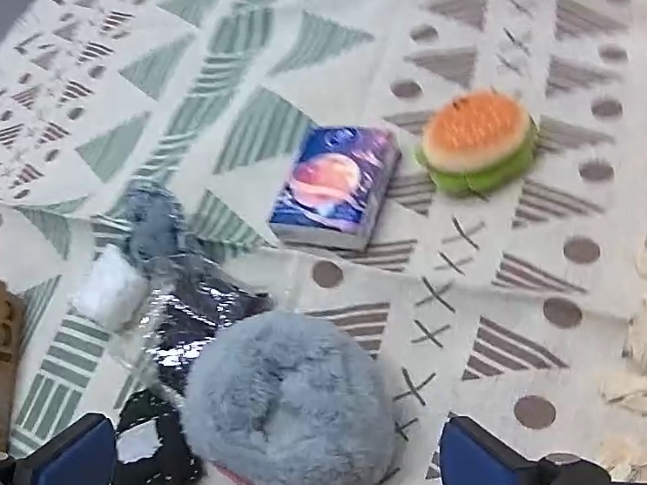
Question: If the wrist camera were rolled a half turn about its viewing axis before the shot, which side of the small black plush @ <171, 465> would the blue-grey plush @ <288, 407> appear on, left or right?
A) right
B) left
Answer: B)

Question: Would nudging the blue-grey plush @ <288, 407> leftward in the camera's view give it more room from the small black plush @ <171, 465>?
A) yes
B) no
Answer: B)

